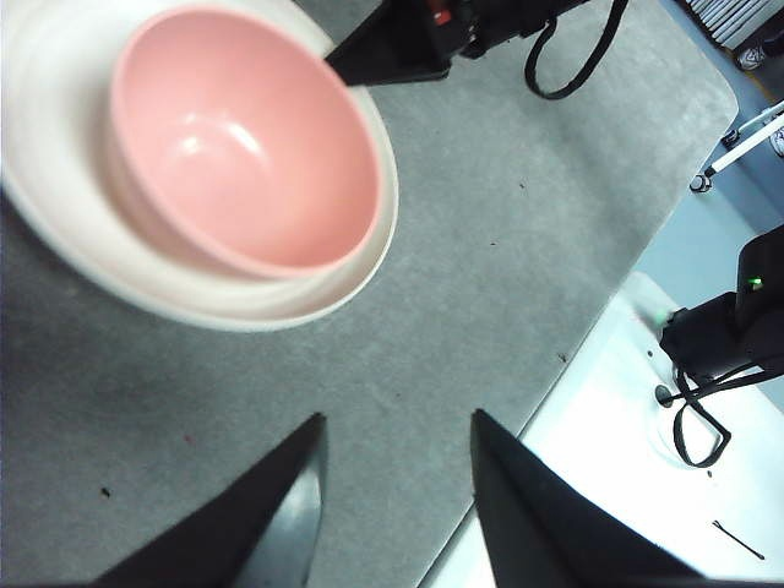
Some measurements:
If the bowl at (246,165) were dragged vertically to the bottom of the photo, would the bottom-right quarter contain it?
no
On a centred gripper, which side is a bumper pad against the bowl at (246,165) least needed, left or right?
right
